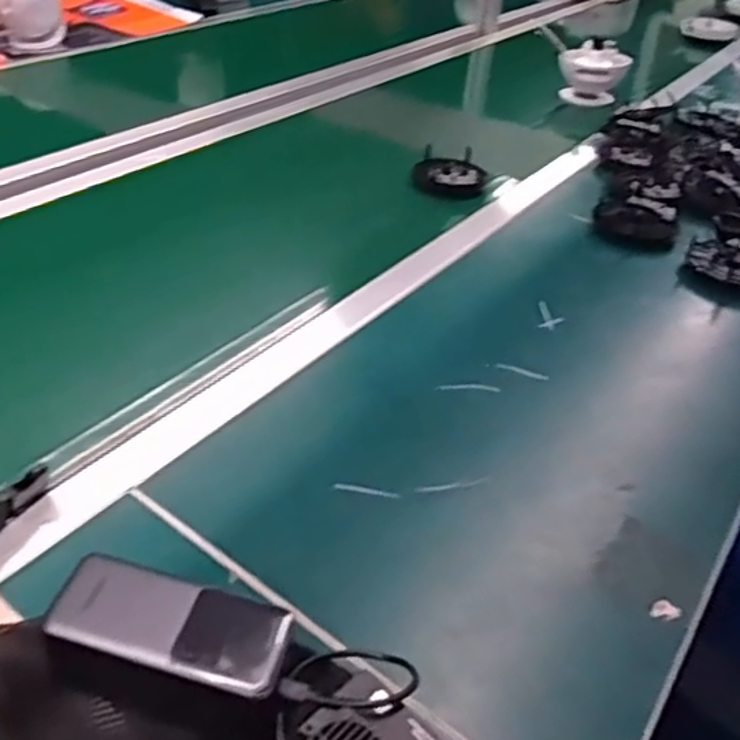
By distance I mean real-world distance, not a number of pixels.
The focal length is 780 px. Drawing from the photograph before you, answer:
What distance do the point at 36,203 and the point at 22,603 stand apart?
586 mm

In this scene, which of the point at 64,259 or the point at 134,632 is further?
the point at 64,259

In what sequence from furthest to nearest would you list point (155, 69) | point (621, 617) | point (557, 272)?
point (155, 69) → point (557, 272) → point (621, 617)

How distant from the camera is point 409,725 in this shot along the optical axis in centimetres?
41.6

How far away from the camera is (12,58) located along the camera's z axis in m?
1.360

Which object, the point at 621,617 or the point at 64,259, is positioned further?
the point at 64,259

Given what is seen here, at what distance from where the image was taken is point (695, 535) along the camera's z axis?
1.932ft

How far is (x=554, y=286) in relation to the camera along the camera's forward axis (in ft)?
2.743

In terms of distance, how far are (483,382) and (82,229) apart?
0.542 metres

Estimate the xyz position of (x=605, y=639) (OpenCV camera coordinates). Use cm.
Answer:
(14.4, 16.3, 52.2)

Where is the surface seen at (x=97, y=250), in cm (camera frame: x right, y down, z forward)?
(-34.3, -15.1, 94.3)

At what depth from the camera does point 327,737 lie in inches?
15.63

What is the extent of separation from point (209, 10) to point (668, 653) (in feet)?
5.473

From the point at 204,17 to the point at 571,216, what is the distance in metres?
1.071

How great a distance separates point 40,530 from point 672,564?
1.407 feet

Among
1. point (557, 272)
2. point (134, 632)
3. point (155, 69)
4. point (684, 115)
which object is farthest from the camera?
point (155, 69)

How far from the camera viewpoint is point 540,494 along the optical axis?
0.604 meters

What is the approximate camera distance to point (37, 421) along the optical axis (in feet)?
3.007

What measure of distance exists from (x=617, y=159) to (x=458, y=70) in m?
0.821

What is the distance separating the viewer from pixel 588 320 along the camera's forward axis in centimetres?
78.9

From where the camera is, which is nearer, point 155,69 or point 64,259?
point 64,259

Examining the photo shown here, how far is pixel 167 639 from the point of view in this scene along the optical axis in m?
0.420

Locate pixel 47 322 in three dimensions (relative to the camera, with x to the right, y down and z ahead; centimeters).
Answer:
(-39.4, -6.0, 92.0)
